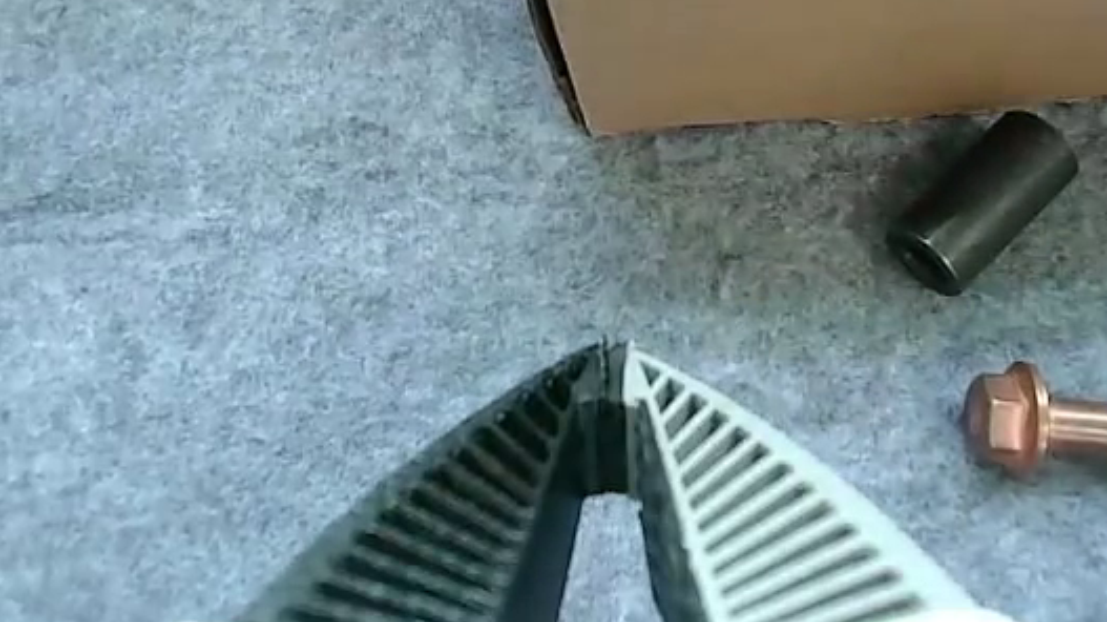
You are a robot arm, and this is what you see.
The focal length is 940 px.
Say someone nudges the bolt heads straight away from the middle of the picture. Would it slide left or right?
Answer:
right
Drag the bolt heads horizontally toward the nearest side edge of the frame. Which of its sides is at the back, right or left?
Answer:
left
